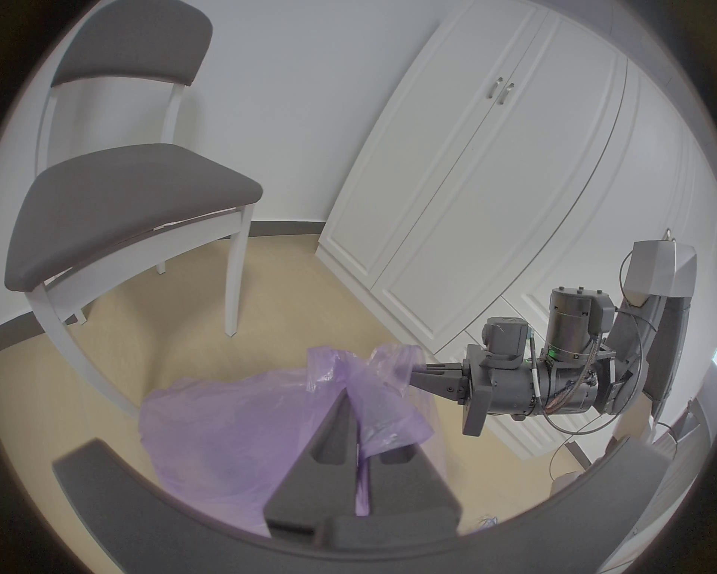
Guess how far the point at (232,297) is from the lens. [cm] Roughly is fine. 42
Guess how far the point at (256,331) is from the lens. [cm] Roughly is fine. 56
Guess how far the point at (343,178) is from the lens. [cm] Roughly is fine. 106
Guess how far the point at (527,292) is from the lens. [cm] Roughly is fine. 51
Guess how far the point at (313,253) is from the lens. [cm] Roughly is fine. 107
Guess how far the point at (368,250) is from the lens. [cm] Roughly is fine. 83
